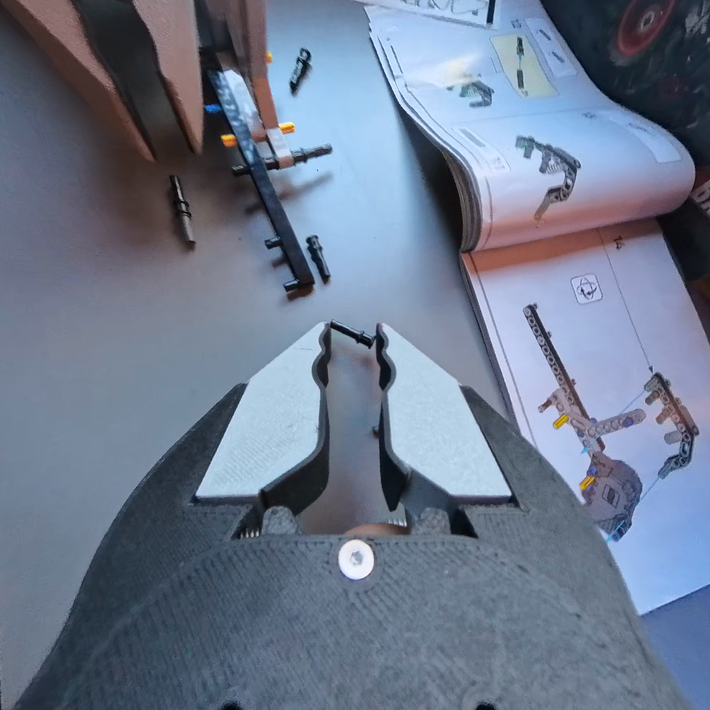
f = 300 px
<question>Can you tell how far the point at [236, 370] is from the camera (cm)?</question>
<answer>15 cm</answer>
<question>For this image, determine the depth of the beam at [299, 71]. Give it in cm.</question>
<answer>18 cm</answer>
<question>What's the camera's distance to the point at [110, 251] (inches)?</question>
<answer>6 in</answer>
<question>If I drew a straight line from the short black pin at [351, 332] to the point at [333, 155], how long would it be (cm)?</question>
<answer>11 cm</answer>
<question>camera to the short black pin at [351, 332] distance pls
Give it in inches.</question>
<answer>6 in</answer>
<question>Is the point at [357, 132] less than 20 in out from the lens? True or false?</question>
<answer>True</answer>
